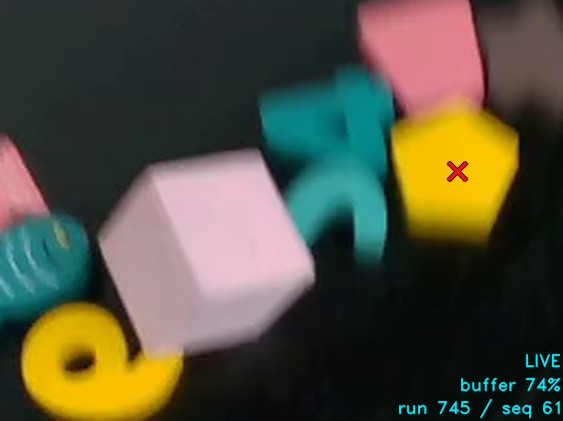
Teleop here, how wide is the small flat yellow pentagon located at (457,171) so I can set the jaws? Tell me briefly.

3.3 cm wide.

